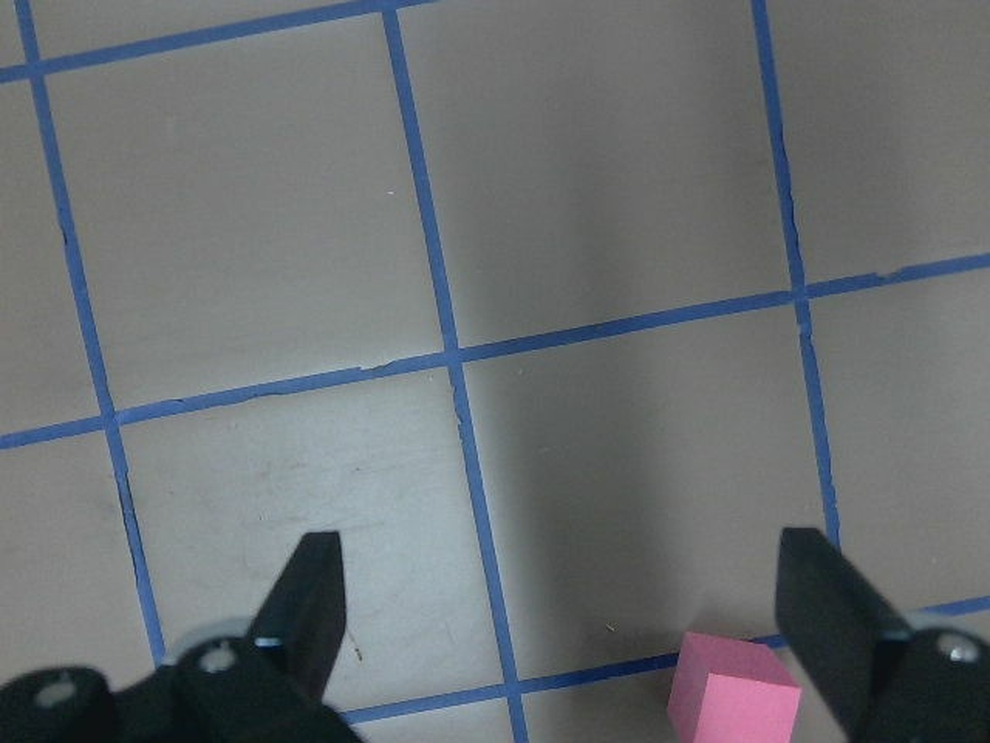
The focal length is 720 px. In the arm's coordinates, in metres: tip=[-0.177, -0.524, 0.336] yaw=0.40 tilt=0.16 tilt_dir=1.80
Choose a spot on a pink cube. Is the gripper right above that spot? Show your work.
Pink cube: at (735, 698)
Spot straight below the gripper: (523, 402)
Error right in the picture: about 0.129 m
Error up in the picture: about -0.181 m
Picture right, in the arm's axes = (cos(yaw), sin(yaw)) = (cos(0.40), sin(0.40)) = (0.921, 0.389)
Picture up, in the arm's axes = (-sin(yaw), cos(yaw)) = (-0.389, 0.921)
Move = error right * picture right + error up * picture up = 0.129 * (0.921, 0.389) + (-0.181) * (-0.389, 0.921) = (0.189, -0.117) m
New position = tip + move = (-0.177, -0.524) + (0.189, -0.117) = (0.012, -0.641) m
Length of the move = sqrt(0.189^2 + (-0.117)^2) = 0.222 m
Lined up (within 0.02 m)? 0.222 >= 0.02, so no
